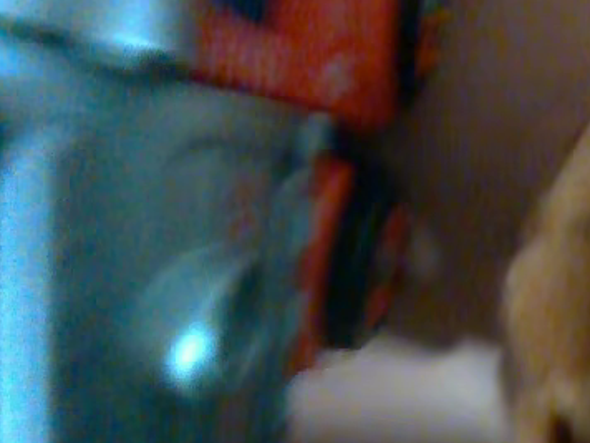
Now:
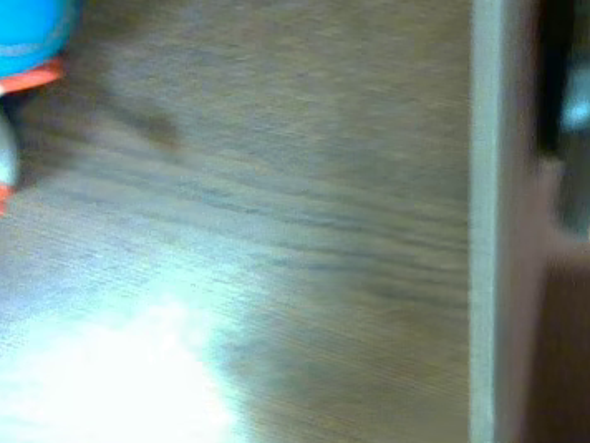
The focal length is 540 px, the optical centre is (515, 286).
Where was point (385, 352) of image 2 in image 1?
out of view
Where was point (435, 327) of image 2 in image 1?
out of view
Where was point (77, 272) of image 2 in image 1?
out of view
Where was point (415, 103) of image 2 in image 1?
out of view
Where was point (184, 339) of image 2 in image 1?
out of view
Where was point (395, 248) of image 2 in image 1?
out of view
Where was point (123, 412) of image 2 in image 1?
out of view
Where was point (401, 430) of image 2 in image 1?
out of view
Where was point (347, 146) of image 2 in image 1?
out of view
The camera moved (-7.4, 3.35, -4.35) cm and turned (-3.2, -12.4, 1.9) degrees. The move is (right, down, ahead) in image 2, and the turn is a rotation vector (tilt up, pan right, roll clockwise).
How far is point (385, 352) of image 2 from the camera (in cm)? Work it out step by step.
Same point in image 1: out of view, so can't triangulate
Depth by eye ≈ 19.7 cm
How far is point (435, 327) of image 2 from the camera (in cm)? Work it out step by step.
Same point in image 1: out of view, so can't triangulate
Depth by eye ≈ 19.2 cm
